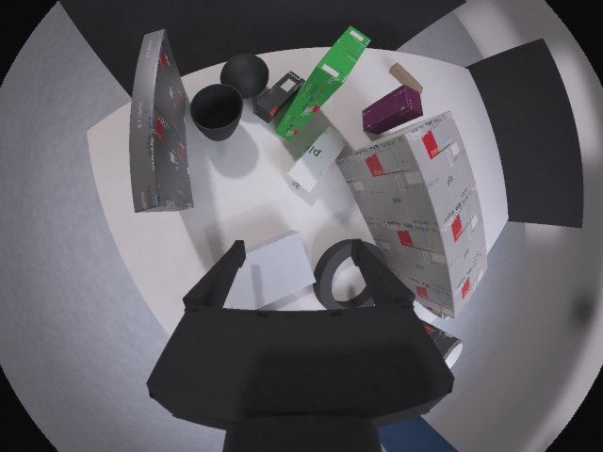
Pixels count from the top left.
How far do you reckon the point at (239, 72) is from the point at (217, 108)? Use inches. About 2.2 inches
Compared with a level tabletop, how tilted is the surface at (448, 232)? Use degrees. About 0°
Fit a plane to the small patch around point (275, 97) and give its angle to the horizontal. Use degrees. About 0°
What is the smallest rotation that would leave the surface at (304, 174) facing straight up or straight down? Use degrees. About 0°
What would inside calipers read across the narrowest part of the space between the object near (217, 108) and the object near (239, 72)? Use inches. About 0.3 inches
